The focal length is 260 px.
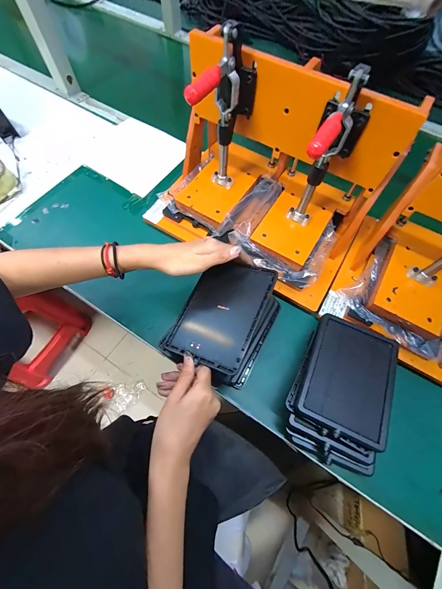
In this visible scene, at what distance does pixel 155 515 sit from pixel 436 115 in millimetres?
1060

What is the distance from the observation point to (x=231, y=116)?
397mm

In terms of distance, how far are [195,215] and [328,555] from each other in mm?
1221

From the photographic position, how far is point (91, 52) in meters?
1.074

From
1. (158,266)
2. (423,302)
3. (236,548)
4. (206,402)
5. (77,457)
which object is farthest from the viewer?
(236,548)

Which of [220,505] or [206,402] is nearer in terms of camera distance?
[206,402]

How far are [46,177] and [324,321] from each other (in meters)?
0.670

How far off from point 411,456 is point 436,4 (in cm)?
166.3

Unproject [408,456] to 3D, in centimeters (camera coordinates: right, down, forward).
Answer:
(30.0, 25.9, 41.3)

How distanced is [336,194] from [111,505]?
57.1 cm

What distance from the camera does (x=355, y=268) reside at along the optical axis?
479 millimetres

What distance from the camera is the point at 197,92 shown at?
0.304m

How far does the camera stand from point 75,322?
3.674ft

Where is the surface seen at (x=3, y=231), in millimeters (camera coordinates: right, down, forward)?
(-447, -130, 533)

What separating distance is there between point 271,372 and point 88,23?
4.838 feet

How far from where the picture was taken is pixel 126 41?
1.038 meters

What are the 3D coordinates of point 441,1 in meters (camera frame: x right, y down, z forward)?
(0.879, -1.168, 1.053)

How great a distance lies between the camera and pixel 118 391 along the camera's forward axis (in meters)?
1.097

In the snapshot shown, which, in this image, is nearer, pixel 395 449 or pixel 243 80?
pixel 243 80

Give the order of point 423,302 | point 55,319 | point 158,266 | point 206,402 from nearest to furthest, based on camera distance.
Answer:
point 206,402, point 158,266, point 423,302, point 55,319

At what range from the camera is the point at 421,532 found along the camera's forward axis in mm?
346

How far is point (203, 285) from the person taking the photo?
1.335 feet
